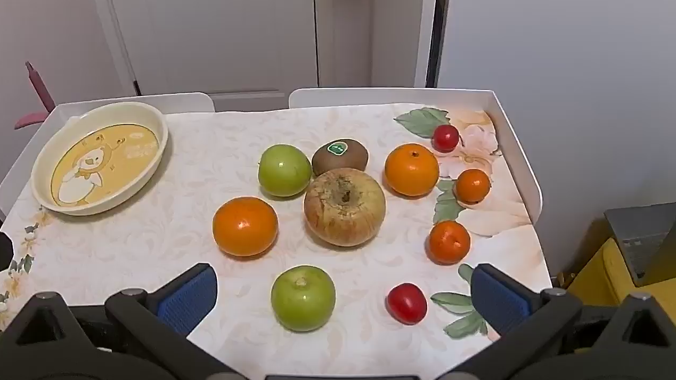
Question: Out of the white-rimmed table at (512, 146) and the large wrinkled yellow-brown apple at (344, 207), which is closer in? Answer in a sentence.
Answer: Between the white-rimmed table at (512, 146) and the large wrinkled yellow-brown apple at (344, 207), the one more in the foreground is the large wrinkled yellow-brown apple.

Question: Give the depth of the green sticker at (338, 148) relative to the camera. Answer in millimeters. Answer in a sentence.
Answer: Relative to the camera, the green sticker at (338, 148) sits at a depth of 424 mm.

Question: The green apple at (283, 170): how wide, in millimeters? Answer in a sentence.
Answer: The width of the green apple at (283, 170) is 56 mm.

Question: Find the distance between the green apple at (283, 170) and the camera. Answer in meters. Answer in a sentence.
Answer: Seen from the camera, the green apple at (283, 170) lies at a depth of 0.397 m.

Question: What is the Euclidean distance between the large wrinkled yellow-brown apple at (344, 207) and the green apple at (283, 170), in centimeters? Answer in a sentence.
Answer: The estimated distance from the green apple at (283, 170) to the large wrinkled yellow-brown apple at (344, 207) is 8.7 cm.

